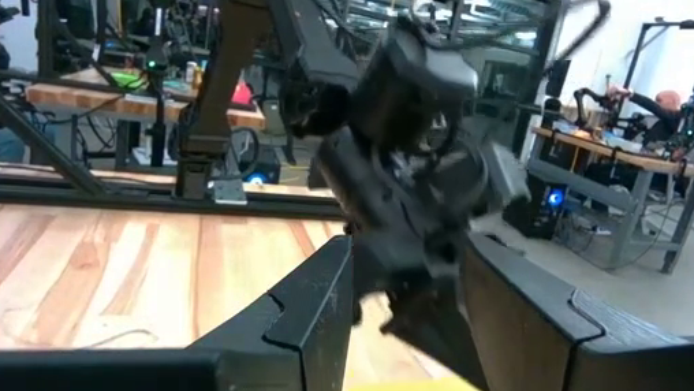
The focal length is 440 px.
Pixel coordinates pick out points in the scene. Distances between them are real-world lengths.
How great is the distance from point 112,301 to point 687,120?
3798 millimetres

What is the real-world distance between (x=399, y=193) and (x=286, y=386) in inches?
9.25

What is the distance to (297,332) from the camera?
64 mm

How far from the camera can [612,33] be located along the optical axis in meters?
4.55

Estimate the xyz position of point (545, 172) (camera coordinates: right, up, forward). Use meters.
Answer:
(1.659, 0.189, 3.612)

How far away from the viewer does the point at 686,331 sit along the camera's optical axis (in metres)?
2.46

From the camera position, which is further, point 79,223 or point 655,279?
point 655,279

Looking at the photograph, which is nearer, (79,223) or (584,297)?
(584,297)

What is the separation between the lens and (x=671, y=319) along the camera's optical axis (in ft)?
8.48

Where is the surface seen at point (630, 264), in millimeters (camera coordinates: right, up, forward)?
(2207, -538, 3331)

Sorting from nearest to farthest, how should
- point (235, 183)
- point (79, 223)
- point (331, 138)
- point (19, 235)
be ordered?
1. point (331, 138)
2. point (19, 235)
3. point (79, 223)
4. point (235, 183)

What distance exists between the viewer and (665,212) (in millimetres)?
3239

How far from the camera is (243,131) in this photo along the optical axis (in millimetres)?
1741

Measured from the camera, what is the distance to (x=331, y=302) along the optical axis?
2.99 inches

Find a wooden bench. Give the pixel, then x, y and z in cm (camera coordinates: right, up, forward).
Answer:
(104, 103), at (-82.2, 31.5, 154.8)

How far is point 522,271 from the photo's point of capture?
3.31 inches

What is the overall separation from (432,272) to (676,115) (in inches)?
146.89

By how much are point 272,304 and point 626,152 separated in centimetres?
350.9
